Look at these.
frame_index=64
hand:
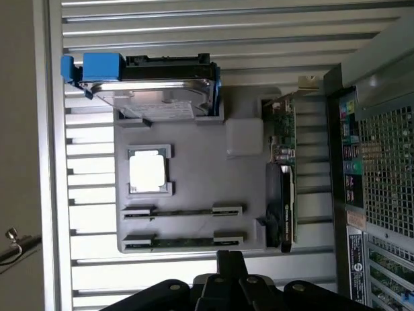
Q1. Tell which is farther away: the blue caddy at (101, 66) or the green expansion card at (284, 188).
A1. the green expansion card

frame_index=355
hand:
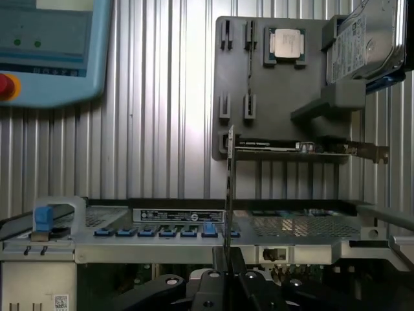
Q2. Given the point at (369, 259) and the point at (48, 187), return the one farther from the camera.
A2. the point at (48, 187)

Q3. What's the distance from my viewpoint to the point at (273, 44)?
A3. 0.371 metres

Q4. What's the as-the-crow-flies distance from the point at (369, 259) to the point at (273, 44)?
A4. 0.326 metres

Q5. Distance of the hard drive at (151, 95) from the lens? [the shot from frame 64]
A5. 0.214 metres

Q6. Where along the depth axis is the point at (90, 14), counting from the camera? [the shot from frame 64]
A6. 0.358 metres

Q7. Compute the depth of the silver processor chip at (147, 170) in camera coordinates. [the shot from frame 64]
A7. 0.326 metres

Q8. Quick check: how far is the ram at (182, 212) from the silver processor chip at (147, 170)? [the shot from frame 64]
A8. 0.070 metres

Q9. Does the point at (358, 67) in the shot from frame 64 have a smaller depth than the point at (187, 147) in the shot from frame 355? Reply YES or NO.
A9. YES

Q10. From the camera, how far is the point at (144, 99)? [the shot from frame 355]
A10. 0.390 metres

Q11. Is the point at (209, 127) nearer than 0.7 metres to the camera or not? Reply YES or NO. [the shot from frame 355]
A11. YES

